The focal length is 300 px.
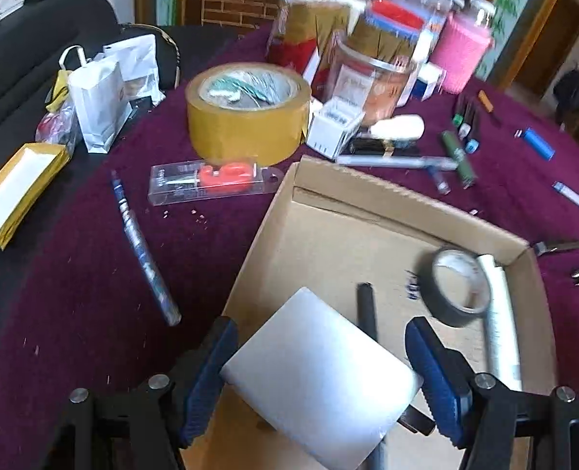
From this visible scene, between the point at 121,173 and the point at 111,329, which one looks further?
the point at 121,173

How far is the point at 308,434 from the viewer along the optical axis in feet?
0.27

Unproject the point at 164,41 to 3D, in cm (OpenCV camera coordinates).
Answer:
(-49.9, -73.1, 88.6)

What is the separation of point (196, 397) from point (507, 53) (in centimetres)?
156.9

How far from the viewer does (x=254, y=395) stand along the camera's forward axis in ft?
0.29

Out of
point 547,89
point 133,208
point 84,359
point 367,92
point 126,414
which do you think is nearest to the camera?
point 126,414

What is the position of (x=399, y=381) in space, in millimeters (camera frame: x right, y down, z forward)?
(37, 51, 89)

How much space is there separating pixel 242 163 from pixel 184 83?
18.1 cm

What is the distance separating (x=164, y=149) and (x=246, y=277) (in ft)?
0.54

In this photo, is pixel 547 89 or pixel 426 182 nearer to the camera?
pixel 426 182

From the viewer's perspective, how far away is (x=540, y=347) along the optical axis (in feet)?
0.47

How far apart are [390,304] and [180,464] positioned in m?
0.16

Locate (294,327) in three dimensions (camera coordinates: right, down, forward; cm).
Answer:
(0.1, 3.3, 10.2)

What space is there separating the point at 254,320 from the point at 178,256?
69mm

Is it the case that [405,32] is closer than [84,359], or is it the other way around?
[84,359]

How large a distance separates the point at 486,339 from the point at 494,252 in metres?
0.08

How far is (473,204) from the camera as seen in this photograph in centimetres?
26.3

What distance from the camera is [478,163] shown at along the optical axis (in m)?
0.31

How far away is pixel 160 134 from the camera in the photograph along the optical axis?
0.26m

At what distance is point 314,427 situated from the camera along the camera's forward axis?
0.08 metres

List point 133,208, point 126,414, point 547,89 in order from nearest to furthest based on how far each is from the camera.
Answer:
point 126,414
point 133,208
point 547,89

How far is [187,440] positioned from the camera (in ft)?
0.21

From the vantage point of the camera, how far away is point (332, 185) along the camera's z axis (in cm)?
21.1
